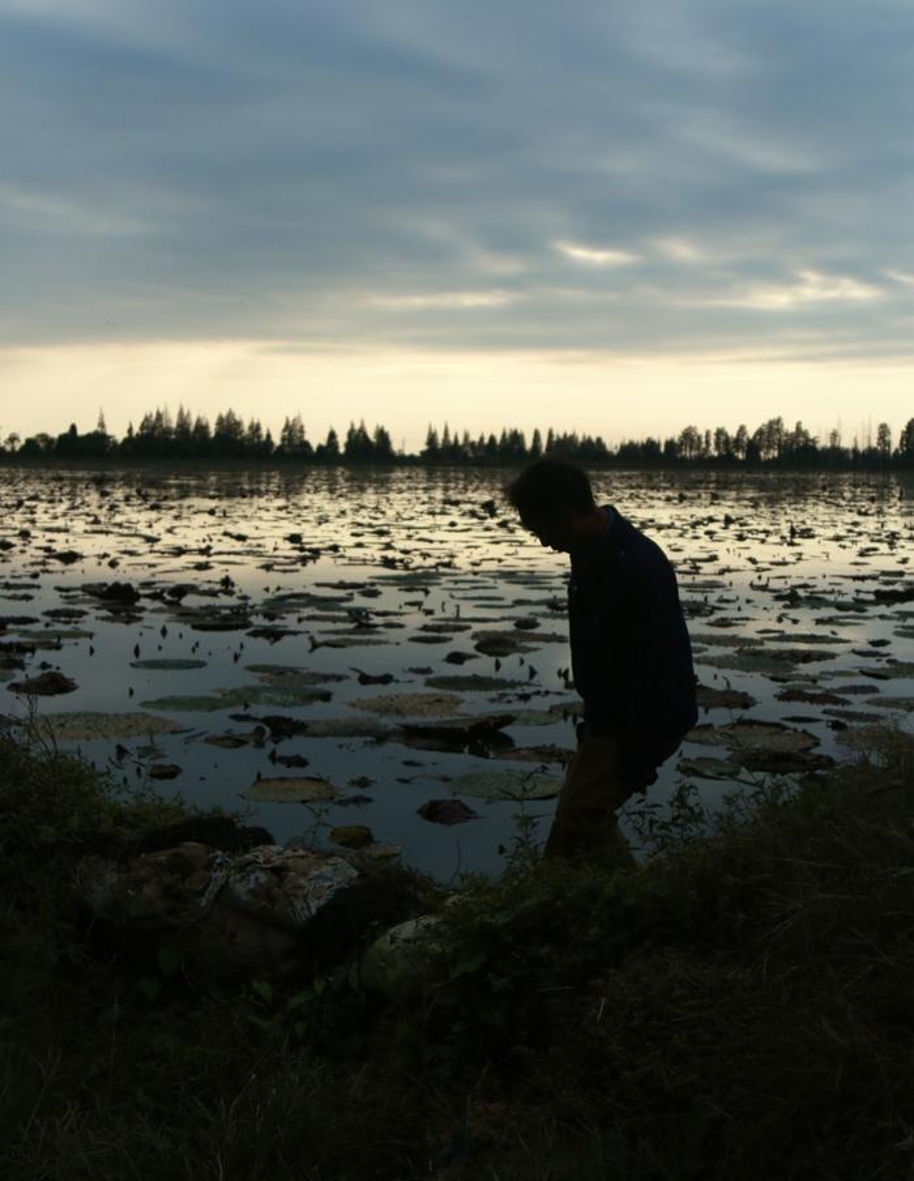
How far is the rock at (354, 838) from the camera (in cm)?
495.3
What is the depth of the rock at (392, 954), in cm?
358.0
